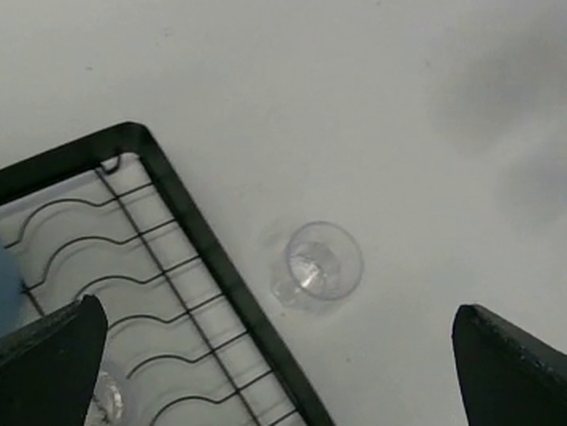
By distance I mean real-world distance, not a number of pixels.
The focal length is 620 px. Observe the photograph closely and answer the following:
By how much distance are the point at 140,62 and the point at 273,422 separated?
332 millimetres

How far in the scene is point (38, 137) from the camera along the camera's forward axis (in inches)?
20.14

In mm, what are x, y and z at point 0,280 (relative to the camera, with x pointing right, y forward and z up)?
(-172, 379, -41)

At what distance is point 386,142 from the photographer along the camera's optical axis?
62.1 centimetres

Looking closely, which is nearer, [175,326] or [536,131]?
[175,326]

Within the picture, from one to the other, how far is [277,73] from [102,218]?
0.747 feet

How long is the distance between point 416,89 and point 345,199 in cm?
16.2

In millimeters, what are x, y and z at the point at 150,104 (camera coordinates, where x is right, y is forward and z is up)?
(-117, 555, 95)

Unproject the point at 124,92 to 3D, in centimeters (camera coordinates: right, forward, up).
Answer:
(-13.8, 55.1, 10.4)

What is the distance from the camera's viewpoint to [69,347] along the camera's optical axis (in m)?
0.129

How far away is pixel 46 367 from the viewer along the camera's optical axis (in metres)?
0.118

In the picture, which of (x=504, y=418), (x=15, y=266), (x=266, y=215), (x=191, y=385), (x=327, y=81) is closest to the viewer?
(x=504, y=418)

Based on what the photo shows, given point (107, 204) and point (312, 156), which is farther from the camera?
point (312, 156)

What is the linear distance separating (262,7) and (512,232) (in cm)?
34.1

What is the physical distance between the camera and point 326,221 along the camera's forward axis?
0.567 meters

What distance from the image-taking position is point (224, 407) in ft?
1.535

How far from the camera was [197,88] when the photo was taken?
0.575 meters

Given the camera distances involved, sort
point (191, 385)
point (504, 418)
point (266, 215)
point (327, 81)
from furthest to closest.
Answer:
1. point (327, 81)
2. point (266, 215)
3. point (191, 385)
4. point (504, 418)

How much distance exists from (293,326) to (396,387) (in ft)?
0.346

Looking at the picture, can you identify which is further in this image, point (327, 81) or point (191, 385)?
point (327, 81)

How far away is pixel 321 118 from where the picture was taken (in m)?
0.607

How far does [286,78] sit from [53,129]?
0.729ft

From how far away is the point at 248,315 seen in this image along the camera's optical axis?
48.0 centimetres
